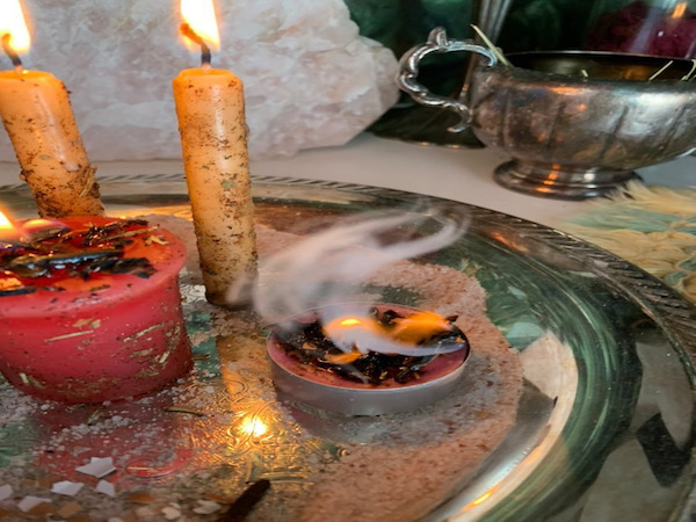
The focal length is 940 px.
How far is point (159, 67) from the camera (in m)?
0.348
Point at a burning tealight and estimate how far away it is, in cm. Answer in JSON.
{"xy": [367, 357], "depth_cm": 18.3}
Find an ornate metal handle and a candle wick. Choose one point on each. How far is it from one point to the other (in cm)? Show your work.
Ornate metal handle: at (421, 89), depth ≈ 31.6 cm
Candle wick: at (198, 41), depth ≈ 20.0 cm
Gap across the image ≈ 5.7 cm
Depth gap = 31.6 − 20.0 = 11.6 cm
Total distance = √(gap across the image² + depth gap²) = √(5.7² + 11.6²) = 12.9 cm
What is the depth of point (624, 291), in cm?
20.7
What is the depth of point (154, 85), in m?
0.351
